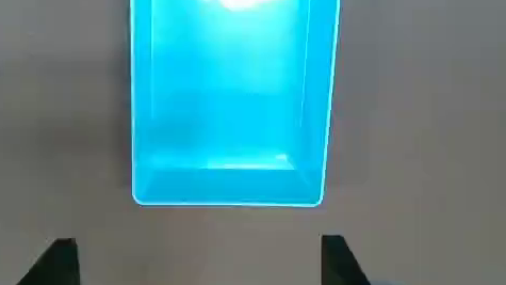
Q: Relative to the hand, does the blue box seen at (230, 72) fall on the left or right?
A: Right
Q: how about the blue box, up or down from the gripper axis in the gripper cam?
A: Up
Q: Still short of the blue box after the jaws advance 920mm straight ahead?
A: No
